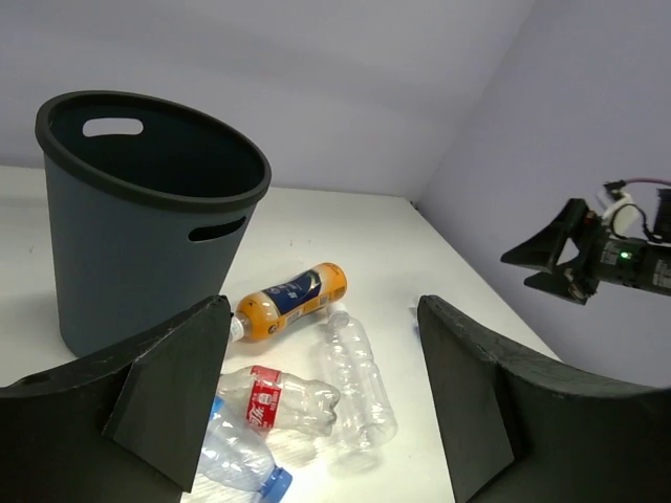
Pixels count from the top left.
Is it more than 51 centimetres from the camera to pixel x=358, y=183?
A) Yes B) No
A
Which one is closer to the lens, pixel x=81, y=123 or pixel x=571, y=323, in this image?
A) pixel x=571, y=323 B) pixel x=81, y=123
B
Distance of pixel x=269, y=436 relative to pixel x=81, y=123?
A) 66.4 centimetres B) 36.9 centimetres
B
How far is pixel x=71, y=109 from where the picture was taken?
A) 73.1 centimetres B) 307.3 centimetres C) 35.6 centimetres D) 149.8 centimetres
C
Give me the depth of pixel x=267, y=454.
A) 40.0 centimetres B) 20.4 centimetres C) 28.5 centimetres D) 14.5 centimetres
A
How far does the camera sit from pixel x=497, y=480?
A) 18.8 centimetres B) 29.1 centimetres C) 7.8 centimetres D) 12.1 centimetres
C
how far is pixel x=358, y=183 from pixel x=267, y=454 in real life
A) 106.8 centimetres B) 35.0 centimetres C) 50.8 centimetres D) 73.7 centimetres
D
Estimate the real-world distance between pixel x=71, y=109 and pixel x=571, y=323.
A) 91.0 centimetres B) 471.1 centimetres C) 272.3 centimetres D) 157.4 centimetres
A
